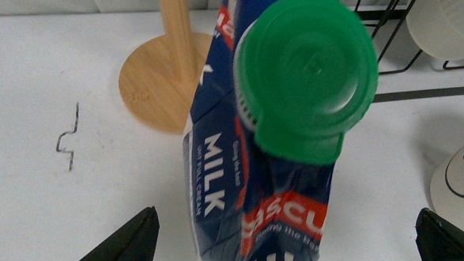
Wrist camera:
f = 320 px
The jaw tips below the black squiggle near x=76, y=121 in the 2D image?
Yes.
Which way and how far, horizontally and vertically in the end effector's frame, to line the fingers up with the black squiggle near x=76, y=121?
The gripper should go 172mm left and 57mm down.
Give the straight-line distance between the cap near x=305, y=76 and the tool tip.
My estimate: 53mm.
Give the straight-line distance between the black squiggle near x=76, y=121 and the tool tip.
My estimate: 258mm.
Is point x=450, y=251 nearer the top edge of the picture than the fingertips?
No.
